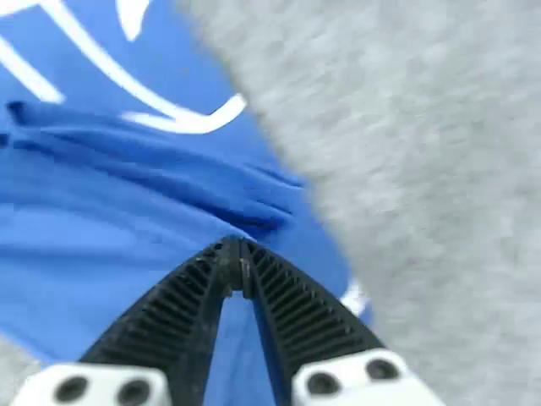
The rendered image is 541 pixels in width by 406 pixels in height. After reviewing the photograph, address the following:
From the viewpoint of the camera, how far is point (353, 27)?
14.7 cm

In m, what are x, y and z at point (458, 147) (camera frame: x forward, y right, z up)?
(0.171, 0.086, 0.022)

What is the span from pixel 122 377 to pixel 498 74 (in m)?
0.177

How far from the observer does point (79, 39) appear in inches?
5.10

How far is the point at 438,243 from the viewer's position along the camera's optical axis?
0.185 m

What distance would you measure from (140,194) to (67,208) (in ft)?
0.082

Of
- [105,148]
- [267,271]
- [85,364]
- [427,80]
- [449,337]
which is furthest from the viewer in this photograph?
[449,337]

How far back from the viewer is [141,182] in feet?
0.461

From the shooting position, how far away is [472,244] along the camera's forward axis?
0.620 ft

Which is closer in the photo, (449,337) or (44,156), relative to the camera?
(44,156)

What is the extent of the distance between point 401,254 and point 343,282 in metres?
0.034

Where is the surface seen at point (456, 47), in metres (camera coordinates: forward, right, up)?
(0.157, 0.077, 0.061)

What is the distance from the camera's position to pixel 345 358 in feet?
0.261

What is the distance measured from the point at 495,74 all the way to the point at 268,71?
98 millimetres

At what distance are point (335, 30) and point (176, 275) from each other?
0.350 ft

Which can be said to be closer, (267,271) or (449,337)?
(267,271)

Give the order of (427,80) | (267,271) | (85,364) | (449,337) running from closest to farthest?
(85,364), (267,271), (427,80), (449,337)

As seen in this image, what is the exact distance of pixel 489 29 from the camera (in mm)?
157

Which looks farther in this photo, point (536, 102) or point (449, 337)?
point (449, 337)

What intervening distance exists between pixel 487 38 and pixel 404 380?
0.145 meters

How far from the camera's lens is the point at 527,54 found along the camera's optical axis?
163 mm

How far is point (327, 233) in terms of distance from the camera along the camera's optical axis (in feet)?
0.563

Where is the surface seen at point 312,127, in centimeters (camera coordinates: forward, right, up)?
(15.7, 1.9, 2.9)
